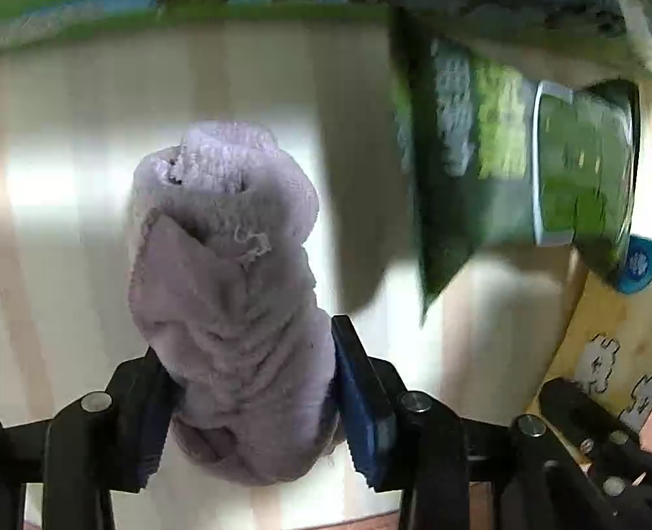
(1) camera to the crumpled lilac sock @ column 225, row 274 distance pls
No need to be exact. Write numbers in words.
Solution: eight centimetres
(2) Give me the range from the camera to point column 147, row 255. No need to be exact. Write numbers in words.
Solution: eight centimetres
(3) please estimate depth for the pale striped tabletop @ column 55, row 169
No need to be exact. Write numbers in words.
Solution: twelve centimetres
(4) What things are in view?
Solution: A rolled lilac cloth, a green packet, black gripper parts, a striped surface, and a yellowish item with white animal drawings
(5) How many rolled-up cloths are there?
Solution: One
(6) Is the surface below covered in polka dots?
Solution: No, the surface has pale stripes.
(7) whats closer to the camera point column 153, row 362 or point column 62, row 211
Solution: point column 153, row 362
